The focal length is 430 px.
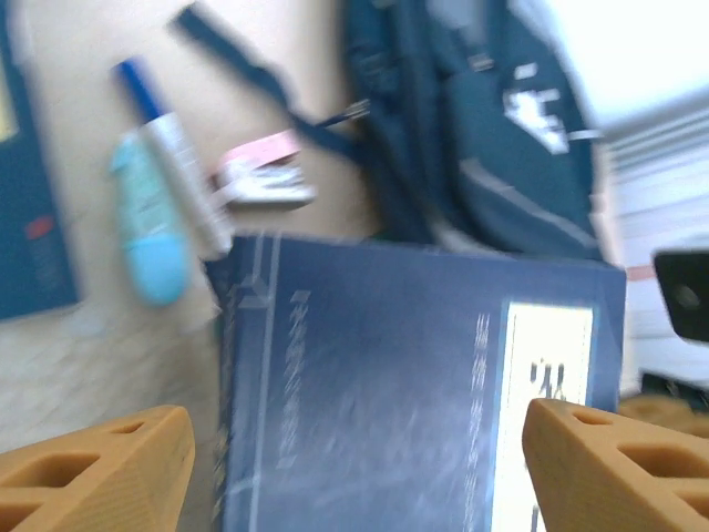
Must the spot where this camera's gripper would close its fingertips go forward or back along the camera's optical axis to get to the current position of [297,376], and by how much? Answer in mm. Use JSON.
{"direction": "forward", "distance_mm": 27}

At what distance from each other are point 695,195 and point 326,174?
2.501 feet

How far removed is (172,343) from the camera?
0.23 metres

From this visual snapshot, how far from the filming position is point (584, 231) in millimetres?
444

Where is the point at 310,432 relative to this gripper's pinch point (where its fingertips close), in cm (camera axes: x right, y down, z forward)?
(-1.2, 1.4, 2.9)

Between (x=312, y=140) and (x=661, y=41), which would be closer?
(x=312, y=140)

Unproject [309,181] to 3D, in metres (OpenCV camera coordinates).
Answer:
(-0.029, -0.059, 0.311)

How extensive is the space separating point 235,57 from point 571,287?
255 millimetres

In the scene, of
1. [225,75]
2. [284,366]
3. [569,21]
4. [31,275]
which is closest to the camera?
[284,366]

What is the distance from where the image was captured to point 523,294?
0.14m

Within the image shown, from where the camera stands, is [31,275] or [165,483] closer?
[165,483]

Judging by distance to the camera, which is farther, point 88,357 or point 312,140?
point 312,140

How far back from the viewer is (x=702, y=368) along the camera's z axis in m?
0.68

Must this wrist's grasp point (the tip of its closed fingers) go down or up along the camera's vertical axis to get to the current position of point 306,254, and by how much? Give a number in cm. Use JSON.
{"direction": "up", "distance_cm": 3.7}

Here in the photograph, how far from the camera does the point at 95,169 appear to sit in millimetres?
220

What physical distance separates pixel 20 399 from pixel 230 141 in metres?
0.18

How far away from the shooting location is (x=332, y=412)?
0.12 metres

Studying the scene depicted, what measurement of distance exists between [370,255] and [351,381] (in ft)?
0.12

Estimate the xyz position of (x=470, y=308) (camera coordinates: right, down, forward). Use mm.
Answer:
(38, 14, 136)

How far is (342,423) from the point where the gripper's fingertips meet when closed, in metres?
0.03

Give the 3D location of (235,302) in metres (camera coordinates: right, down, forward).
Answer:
(-0.031, 0.010, 0.116)

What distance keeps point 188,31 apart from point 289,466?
26.5 cm

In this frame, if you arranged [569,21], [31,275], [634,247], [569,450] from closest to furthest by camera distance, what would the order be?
[569,450] → [31,275] → [569,21] → [634,247]

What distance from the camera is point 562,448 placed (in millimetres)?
77

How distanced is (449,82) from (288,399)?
31.3 cm

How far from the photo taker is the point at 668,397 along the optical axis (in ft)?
0.61

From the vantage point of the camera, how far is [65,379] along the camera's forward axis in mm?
195
